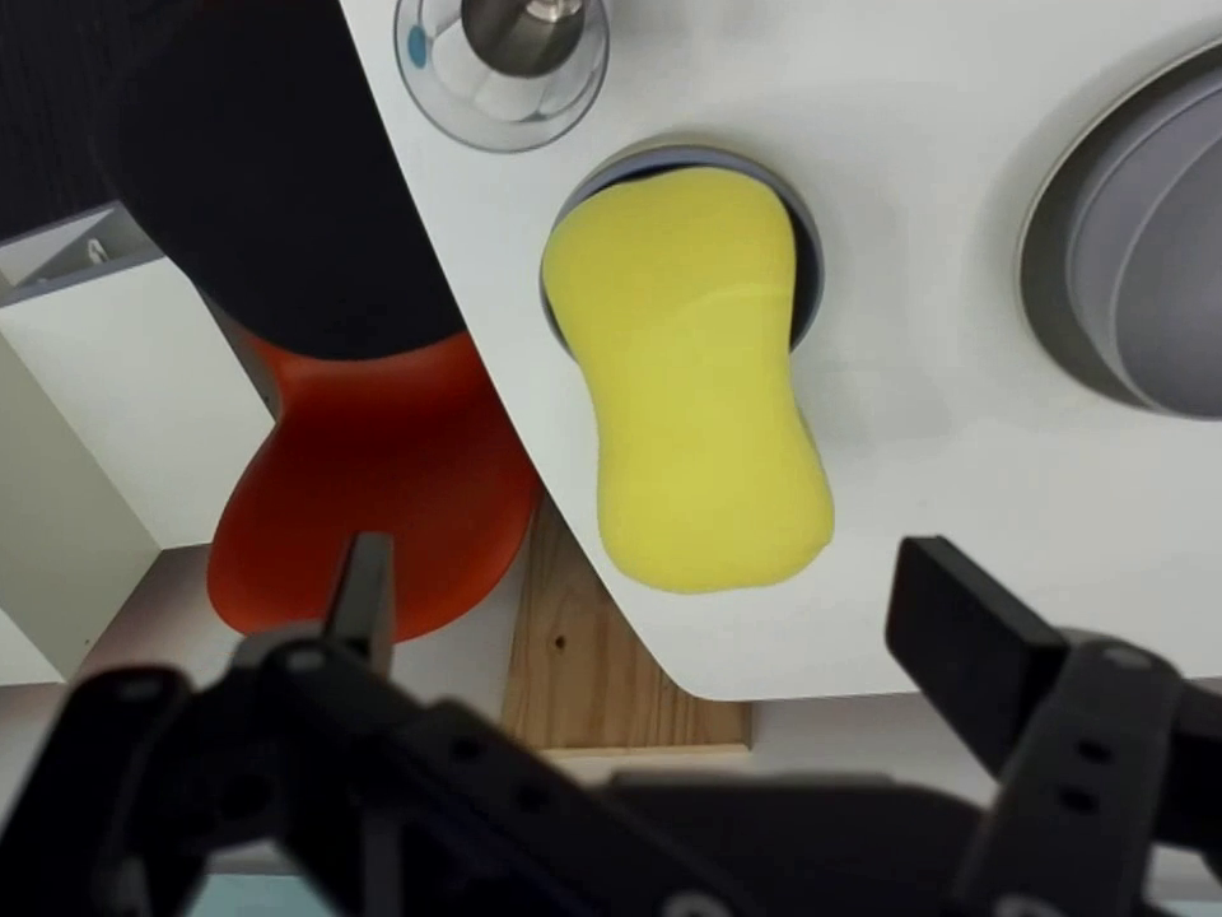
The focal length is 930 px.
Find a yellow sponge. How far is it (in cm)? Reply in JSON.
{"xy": [668, 259], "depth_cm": 45.2}
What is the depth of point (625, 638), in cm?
101.2
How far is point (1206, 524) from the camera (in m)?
0.626
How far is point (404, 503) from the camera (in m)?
0.950
